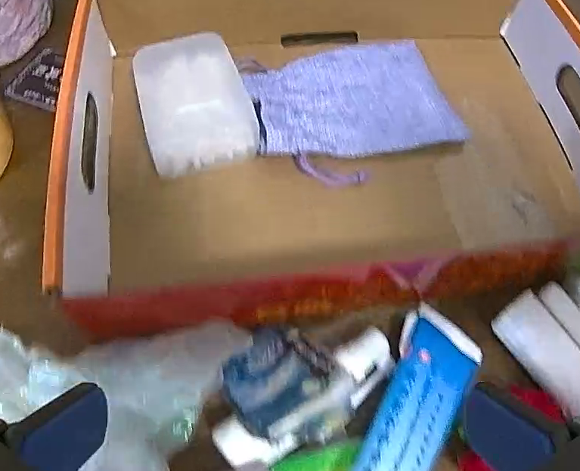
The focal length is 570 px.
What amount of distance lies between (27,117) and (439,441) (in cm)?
33.3

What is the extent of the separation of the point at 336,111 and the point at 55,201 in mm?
185

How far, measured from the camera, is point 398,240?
0.32 meters

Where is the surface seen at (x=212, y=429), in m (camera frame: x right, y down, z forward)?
(-0.038, 0.094, 0.263)

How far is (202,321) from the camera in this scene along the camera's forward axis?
265 millimetres

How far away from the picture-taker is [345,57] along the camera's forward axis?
37.9 centimetres

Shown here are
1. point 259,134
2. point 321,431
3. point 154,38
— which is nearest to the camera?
point 321,431

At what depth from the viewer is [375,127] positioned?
353 mm

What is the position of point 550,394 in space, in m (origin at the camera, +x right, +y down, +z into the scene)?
(0.135, 0.081, 0.263)

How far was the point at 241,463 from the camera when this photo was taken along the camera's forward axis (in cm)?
23.6

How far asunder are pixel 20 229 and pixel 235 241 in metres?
0.13

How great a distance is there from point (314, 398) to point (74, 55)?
0.736 feet

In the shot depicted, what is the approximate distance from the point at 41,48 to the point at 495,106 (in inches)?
13.66

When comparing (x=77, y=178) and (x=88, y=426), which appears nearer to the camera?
(x=88, y=426)

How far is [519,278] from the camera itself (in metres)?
0.29

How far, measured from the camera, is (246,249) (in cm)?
31.4

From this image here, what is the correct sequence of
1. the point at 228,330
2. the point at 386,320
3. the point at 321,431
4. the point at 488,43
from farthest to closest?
1. the point at 488,43
2. the point at 386,320
3. the point at 228,330
4. the point at 321,431

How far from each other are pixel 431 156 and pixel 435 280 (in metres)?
0.12

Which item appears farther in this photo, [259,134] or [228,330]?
[259,134]

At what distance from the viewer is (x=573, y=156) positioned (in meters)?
0.35

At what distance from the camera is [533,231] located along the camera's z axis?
329 mm

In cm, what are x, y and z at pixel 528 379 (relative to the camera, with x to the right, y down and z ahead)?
(13.0, 7.8, 28.2)

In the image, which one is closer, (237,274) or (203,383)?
(203,383)
